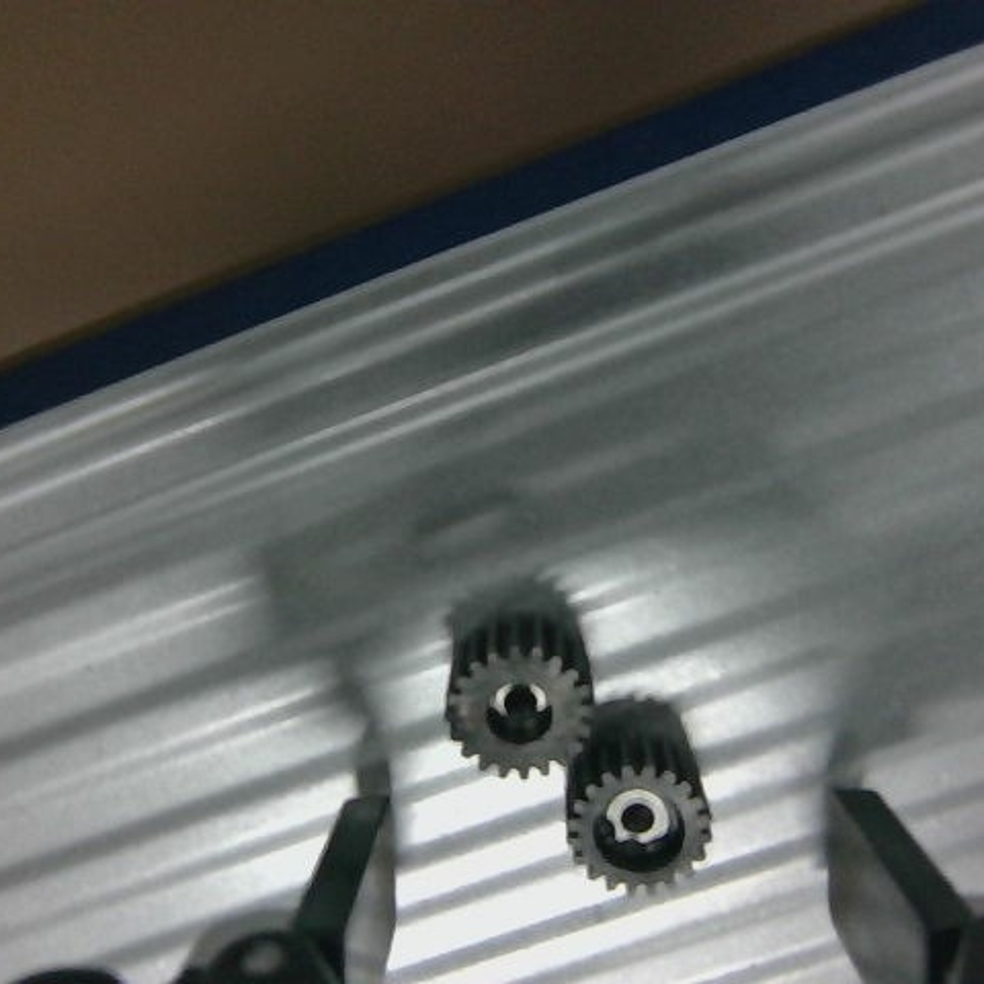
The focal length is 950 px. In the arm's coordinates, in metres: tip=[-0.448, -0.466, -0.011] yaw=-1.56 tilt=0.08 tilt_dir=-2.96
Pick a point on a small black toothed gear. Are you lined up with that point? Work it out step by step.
Small black toothed gear: pixel (636, 798)
Going straight down, the gripper lands at: (607, 835)
Offset right in the image ~ 0.003 m
Offset up in the image ~ 0.015 m
Image right, in the arm's axes = (cos(yaw), sin(yaw)) = (cos(-1.56), sin(-1.56)) = (0.011, -1.000)
Image up, in the arm's axes = (-sin(yaw), cos(yaw)) = (1.000, 0.011)
Move = offset right * image right + offset up * image up = 0.003 * (0.011, -1.000) + 0.015 * (1.000, 0.011) = (0.015, -0.003) m
Goal = tip + move = (-0.448, -0.466) + (0.015, -0.003) = (-0.433, -0.469) m
Distance to move = sqrt(0.015**2 + (-0.003)**2) = 0.015 m
Lined up (within 0.02 m)? 0.015 < 0.02, so yes
